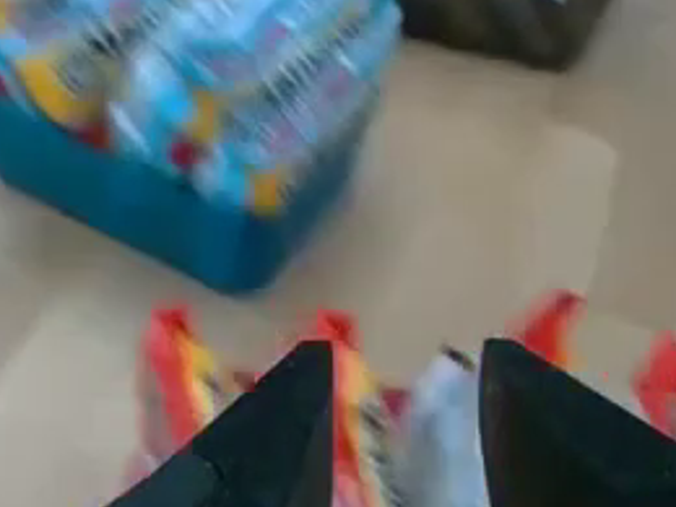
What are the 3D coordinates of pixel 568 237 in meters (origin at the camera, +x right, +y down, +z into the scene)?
(0.123, -0.009, 0.455)

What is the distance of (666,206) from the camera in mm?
480

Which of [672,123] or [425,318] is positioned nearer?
[425,318]

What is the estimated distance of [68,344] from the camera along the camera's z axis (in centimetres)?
38.1

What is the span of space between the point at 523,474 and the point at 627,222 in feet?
1.340

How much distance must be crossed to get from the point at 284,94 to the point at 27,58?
111 mm

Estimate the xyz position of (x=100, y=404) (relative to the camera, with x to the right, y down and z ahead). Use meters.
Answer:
(-0.103, 0.065, 0.363)

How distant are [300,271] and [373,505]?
0.192 meters

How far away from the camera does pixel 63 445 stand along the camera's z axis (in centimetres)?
34.9

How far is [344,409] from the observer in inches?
10.01

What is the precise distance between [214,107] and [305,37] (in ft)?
0.188

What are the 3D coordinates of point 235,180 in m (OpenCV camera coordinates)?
(-0.042, -0.030, 0.344)

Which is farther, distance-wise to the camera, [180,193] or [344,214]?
[344,214]

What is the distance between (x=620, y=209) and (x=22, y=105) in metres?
0.319

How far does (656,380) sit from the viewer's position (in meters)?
0.279

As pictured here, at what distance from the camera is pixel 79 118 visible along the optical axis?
36.5cm

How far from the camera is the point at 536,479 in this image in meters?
0.084

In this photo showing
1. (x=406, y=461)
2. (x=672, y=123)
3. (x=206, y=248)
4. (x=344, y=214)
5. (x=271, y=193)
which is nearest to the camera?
(x=406, y=461)

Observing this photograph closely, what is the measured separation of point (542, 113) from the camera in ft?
1.716

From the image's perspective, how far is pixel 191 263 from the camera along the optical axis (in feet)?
1.305

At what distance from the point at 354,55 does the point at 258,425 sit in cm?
31.5

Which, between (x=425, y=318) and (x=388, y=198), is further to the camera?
(x=388, y=198)

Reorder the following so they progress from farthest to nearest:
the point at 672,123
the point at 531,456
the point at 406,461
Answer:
the point at 672,123 → the point at 406,461 → the point at 531,456
